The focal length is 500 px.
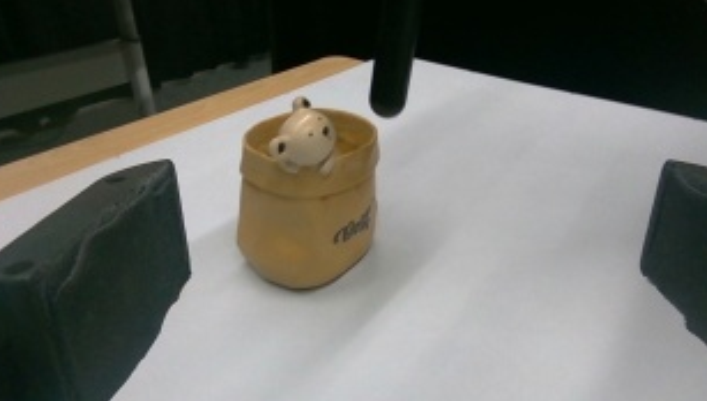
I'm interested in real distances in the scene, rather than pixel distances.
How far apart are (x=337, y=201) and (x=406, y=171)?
155 mm

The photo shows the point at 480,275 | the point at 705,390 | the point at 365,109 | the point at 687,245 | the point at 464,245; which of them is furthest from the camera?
the point at 365,109

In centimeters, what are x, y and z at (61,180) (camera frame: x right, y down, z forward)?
(-22.2, -1.5, 39.1)

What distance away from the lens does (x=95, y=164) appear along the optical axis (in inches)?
16.25

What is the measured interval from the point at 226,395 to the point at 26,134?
189.3 cm

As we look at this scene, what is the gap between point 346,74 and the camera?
0.62 meters

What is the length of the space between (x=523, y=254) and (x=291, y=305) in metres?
0.15

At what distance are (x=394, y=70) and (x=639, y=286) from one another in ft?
0.66

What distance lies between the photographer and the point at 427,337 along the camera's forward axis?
25.5cm

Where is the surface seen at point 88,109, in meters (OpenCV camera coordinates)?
(-0.972, -0.336, 1.889)

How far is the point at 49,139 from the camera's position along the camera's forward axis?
1.84 m

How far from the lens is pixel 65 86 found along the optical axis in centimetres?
166.6

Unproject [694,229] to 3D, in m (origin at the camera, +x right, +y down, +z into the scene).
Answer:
(0.056, 0.005, 0.079)

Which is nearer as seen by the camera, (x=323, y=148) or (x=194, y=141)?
(x=323, y=148)

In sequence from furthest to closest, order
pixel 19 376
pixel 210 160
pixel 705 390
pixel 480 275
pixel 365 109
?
1. pixel 365 109
2. pixel 210 160
3. pixel 480 275
4. pixel 705 390
5. pixel 19 376

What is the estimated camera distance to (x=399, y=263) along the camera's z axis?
30.6 centimetres

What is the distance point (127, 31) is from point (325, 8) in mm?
727

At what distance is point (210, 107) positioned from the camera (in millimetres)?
554

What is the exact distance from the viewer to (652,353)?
24.3 cm

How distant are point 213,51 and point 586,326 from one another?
2374 mm

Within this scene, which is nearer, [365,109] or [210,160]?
[210,160]

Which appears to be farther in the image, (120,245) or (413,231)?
(413,231)

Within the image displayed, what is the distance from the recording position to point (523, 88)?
23.23 inches
